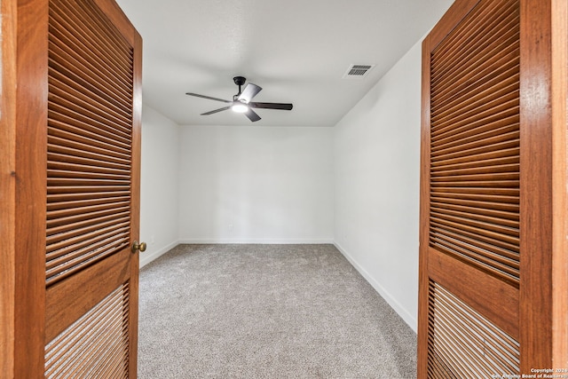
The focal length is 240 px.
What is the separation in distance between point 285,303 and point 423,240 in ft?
5.84

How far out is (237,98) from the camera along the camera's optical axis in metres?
2.73

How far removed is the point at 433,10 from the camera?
1.68 meters

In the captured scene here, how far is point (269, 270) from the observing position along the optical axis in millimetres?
3578

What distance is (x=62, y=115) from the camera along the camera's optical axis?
30.5 inches

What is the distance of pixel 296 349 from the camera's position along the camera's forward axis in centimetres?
187

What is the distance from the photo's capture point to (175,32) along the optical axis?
195 centimetres

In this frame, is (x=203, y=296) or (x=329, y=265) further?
(x=329, y=265)

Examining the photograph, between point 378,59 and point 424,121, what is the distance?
4.76 ft

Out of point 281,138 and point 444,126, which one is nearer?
point 444,126

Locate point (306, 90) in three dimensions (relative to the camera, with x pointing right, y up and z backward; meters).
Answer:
(0.29, 1.29, -3.14)

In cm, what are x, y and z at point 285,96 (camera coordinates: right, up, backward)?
(2, 129, -335)

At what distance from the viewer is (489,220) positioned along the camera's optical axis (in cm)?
85

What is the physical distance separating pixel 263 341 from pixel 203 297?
1054 millimetres

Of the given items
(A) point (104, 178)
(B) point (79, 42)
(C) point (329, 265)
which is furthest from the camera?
(C) point (329, 265)

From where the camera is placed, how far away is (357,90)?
3.18 meters

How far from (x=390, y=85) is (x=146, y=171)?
3.61m

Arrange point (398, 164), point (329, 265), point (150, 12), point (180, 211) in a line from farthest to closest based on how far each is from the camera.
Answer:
point (180, 211) → point (329, 265) → point (398, 164) → point (150, 12)

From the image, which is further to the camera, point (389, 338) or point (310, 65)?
point (310, 65)

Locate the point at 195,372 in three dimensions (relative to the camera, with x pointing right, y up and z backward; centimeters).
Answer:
(-60, -124, -165)

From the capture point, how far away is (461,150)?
0.99 metres

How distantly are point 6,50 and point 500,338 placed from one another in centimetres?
164

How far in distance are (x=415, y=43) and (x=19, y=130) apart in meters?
2.57
